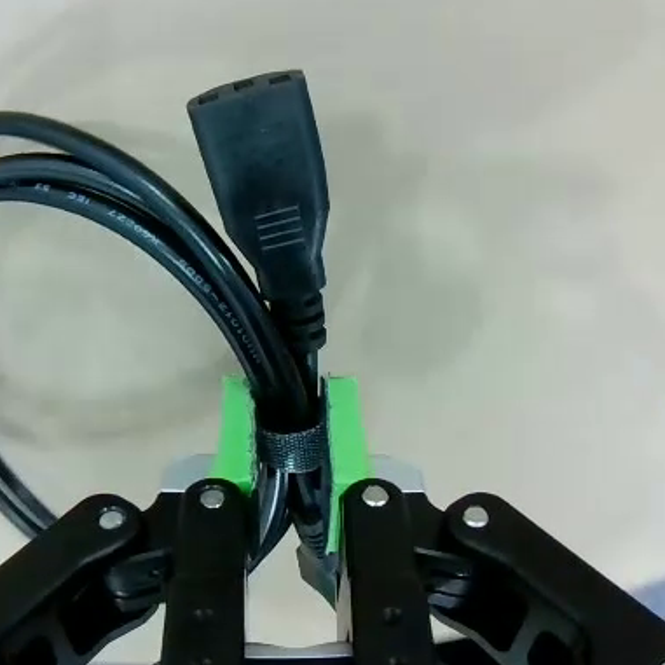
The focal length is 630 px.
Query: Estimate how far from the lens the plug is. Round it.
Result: From where the picture was taken, the plug is about 5 inches away.
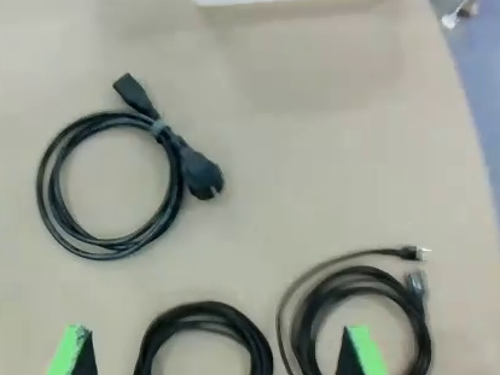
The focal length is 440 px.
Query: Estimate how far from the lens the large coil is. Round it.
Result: From where the picture was taken, the large coil is about 18 inches away.
